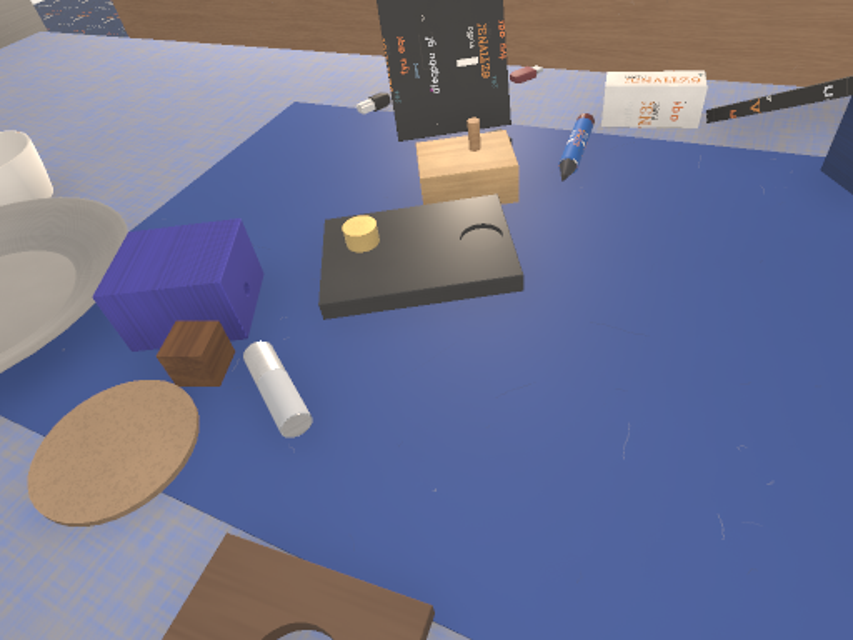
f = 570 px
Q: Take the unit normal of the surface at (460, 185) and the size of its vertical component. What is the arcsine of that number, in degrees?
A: 0
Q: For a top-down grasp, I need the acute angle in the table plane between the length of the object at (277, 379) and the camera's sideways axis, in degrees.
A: 59
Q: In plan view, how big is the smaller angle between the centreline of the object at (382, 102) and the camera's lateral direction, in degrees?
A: 37
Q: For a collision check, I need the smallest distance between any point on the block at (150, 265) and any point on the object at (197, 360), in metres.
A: 0.006
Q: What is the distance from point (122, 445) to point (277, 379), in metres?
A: 0.093
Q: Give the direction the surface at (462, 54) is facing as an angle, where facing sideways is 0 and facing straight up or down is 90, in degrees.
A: 17
